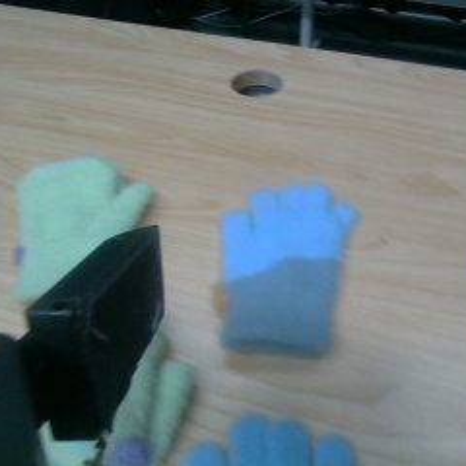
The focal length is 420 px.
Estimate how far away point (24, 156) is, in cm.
32.9
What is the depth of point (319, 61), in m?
0.431
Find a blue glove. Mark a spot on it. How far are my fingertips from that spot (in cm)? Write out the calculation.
Where the fingertips would meet: at (311, 265), depth ≈ 11.2 cm
Blue glove: at (284, 237), depth ≈ 26.4 cm
Ahead = object depth - fingertip depth = 26.4 - 11.2 = 15.2 cm
Right of the fingertips ≈ -0.5 cm
Down from the fingertips ≈ -0.6 cm
Distance = √(ahead² + right² + down²) = √(15.2² + (-0.5)² + (-0.6)²) = 15.2 cm
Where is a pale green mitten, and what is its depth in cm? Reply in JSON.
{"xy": [80, 206], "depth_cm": 26.6}
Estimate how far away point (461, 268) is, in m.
0.263
